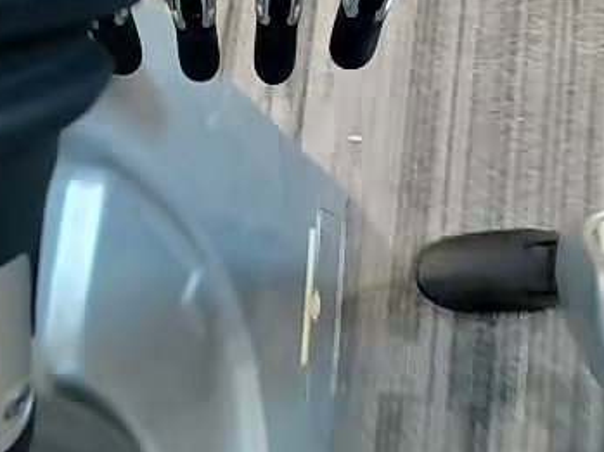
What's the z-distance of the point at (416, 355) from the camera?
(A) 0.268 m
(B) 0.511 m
B
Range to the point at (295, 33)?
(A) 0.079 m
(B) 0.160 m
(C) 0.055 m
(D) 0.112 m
B
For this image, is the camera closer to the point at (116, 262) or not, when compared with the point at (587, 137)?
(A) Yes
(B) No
A
